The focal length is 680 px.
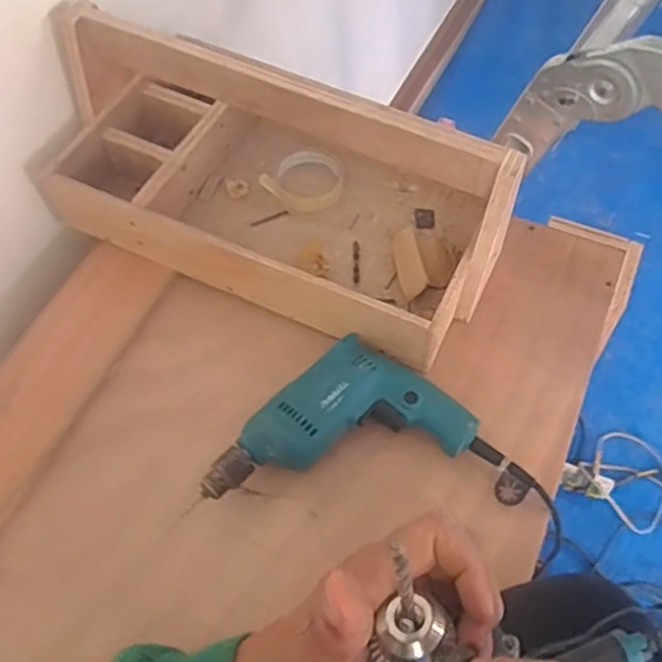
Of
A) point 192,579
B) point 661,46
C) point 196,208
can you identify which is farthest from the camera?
point 196,208

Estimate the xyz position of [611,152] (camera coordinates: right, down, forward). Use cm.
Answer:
(73.1, -46.5, 171.2)

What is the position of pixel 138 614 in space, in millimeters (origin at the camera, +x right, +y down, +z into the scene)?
(-180, 268, 673)

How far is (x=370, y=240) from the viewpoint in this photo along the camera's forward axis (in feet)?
2.645

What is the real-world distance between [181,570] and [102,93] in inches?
20.67

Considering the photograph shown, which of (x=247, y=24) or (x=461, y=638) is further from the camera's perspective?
(x=247, y=24)

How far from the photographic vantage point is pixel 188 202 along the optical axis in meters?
0.820

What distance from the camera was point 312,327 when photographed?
2.476 feet

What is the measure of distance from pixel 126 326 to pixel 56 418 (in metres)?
0.122

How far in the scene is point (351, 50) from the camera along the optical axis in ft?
4.685

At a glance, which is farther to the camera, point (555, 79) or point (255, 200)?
point (255, 200)

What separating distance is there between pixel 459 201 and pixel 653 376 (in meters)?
0.855

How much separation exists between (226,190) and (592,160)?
4.042 feet

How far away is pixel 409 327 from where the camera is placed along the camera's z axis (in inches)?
26.35

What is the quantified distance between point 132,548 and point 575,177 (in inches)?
56.70

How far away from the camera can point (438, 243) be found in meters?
0.800

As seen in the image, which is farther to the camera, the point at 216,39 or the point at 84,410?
the point at 216,39

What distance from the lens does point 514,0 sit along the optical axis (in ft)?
6.748

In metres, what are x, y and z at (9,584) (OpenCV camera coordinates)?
(-0.296, 0.234, 0.666)

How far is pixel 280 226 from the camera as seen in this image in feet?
2.665

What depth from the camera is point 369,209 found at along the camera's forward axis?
0.827 m

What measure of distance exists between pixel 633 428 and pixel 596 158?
739 mm

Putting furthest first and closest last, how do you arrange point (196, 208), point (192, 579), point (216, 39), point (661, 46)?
point (216, 39) → point (196, 208) → point (192, 579) → point (661, 46)
